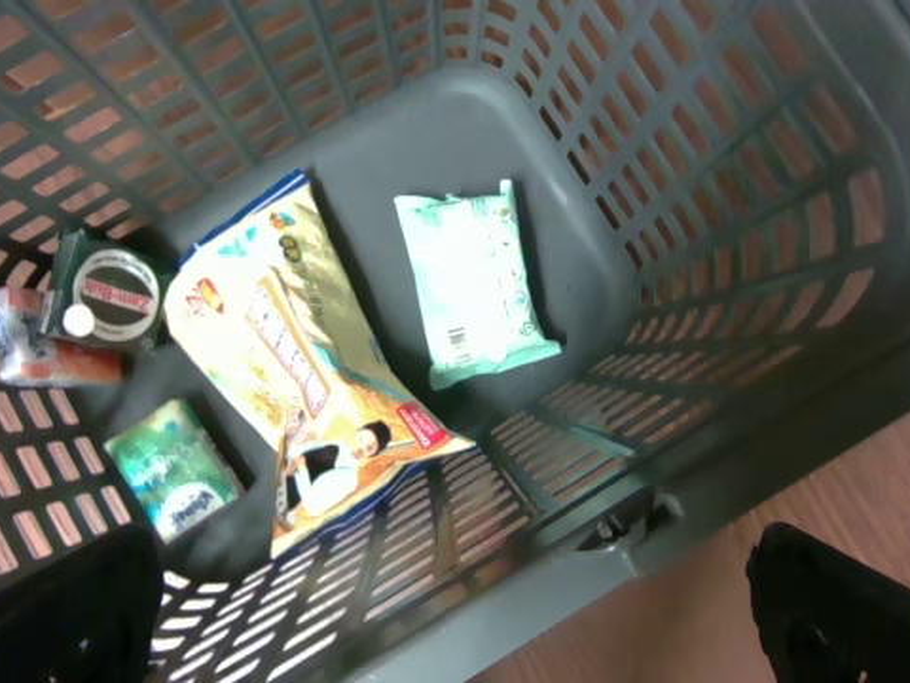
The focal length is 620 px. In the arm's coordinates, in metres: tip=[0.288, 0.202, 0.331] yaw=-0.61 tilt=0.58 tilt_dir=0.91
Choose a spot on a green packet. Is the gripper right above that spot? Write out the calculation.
Green packet: at (177, 475)
Where the gripper would land: (432, 460)
Gap right in the picture ≈ -0.155 m
Gap up in the picture ≈ -0.014 m
Picture right, in the arm's axes = (cos(yaw), sin(yaw)) = (cos(-0.61), sin(-0.61)) = (0.820, -0.573)
Picture up, in the arm's axes = (-sin(yaw), cos(yaw)) = (0.573, 0.820)
Move = gap right × picture right + gap up × picture up = -0.155 × (0.820, -0.573) + (-0.014) × (0.573, 0.820) = (-0.135, 0.077) m
Target = tip + move = (0.288, 0.202) + (-0.135, 0.077) = (0.153, 0.279) m
Length of the move = √((-0.135)² + 0.077²) = 0.155 m
Lined up (within 0.02 m)? 0.155 ≥ 0.02, so no
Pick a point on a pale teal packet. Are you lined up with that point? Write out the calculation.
Pale teal packet: at (486, 338)
Where the gripper would land: (432, 460)
Gap right in the picture ≈ 0.033 m
Gap up in the picture ≈ 0.072 m
Picture right, in the arm's axes = (cos(yaw), sin(yaw)) = (cos(-0.61), sin(-0.61)) = (0.820, -0.573)
Picture up, in the arm's axes = (-sin(yaw), cos(yaw)) = (0.573, 0.820)
Move = gap right × picture right + gap up × picture up = 0.033 × (0.820, -0.573) + 0.072 × (0.573, 0.820) = (0.068, 0.040) m
Target = tip + move = (0.288, 0.202) + (0.068, 0.040) = (0.356, 0.242) m
Length of the move = √(0.068² + 0.040²) = 0.079 m
Lined up (within 0.02 m)? 0.079 ≥ 0.02, so no
